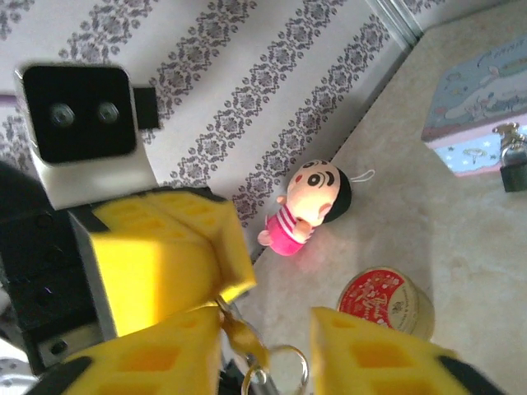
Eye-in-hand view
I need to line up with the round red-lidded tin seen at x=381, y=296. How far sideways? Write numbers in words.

five inches right

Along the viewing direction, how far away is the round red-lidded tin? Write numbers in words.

fourteen inches

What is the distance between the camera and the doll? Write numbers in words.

twenty inches

